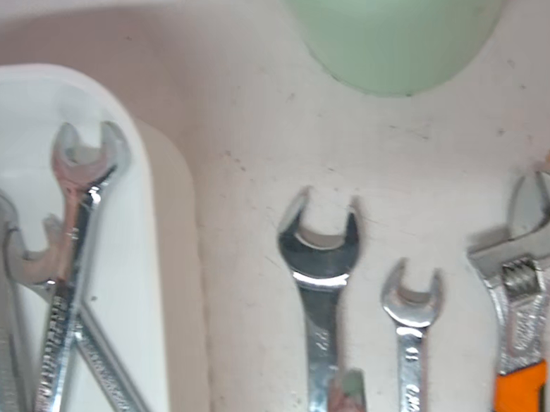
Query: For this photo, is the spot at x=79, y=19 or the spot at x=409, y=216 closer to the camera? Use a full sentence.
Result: Weighing the spot at x=79, y=19 against the spot at x=409, y=216 for camera distance, the nearer is the spot at x=409, y=216.
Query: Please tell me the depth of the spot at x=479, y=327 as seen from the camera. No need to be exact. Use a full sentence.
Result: The camera is separated from the spot at x=479, y=327 by 22 centimeters.
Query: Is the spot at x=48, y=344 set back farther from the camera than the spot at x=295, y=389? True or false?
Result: true
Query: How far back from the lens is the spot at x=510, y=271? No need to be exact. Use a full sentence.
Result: The camera sees the spot at x=510, y=271 at a depth of 21 centimeters.
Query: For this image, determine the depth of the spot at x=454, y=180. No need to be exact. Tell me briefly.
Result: The spot at x=454, y=180 is at a depth of 22 centimeters.
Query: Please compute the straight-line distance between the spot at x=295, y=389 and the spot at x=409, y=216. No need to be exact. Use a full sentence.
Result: distance from the spot at x=295, y=389 to the spot at x=409, y=216 is roughly 10 centimeters
